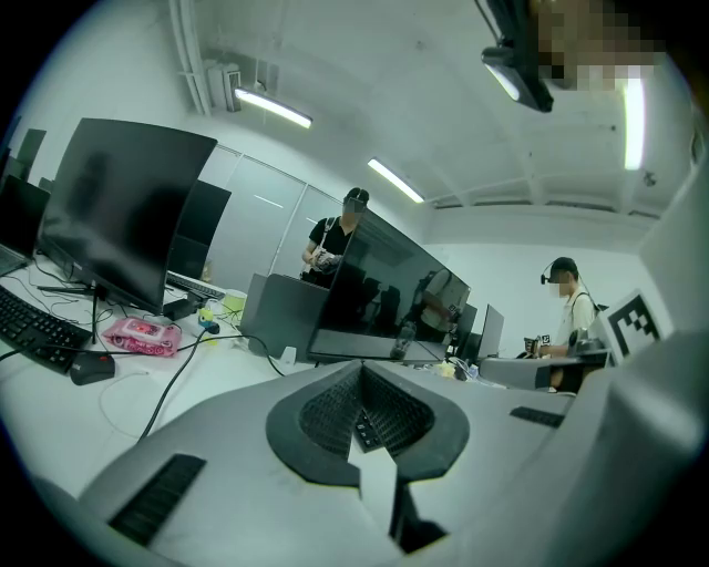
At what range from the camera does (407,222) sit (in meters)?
3.590

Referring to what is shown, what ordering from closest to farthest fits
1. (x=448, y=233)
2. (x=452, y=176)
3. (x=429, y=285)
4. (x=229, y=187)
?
(x=429, y=285), (x=229, y=187), (x=452, y=176), (x=448, y=233)

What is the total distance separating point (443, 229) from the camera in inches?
136.37

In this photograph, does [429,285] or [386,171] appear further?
[386,171]

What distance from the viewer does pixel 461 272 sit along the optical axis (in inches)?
111.57

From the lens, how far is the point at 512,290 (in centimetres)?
205.6

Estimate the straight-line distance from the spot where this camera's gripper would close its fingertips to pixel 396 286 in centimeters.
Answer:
33.1

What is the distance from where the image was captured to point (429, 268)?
0.477 m

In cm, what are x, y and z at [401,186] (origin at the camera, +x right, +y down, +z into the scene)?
(74.9, -158.9, 252.3)

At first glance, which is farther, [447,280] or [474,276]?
[474,276]

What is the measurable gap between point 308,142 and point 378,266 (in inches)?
128.78

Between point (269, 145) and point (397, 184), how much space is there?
224.4cm

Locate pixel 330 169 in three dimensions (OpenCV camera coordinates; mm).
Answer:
(-469, -2014, 2667)

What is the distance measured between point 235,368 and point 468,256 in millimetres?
3551

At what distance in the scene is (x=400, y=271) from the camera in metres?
0.422

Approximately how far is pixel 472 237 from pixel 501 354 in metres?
2.207

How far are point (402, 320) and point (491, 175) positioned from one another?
3.337 m

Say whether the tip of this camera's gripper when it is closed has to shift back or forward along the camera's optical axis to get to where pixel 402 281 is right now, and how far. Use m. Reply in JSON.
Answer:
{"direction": "forward", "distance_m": 0.323}

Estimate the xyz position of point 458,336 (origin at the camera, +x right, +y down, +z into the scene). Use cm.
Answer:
(76.9, 41.6, 112.2)

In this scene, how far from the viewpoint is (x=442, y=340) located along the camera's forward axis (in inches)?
23.98

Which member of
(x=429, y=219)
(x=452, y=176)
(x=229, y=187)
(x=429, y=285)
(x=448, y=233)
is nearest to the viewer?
(x=429, y=285)

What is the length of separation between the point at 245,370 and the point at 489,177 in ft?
12.332

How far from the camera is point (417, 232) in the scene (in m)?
3.754

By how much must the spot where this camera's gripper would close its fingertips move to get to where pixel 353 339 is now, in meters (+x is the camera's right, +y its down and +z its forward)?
(-0.015, 0.089, 0.286)

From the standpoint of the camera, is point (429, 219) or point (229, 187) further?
point (429, 219)

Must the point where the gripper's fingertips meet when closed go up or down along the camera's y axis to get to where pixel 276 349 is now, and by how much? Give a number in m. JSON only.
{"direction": "down", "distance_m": 0.146}

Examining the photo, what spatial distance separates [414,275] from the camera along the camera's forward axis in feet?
1.478
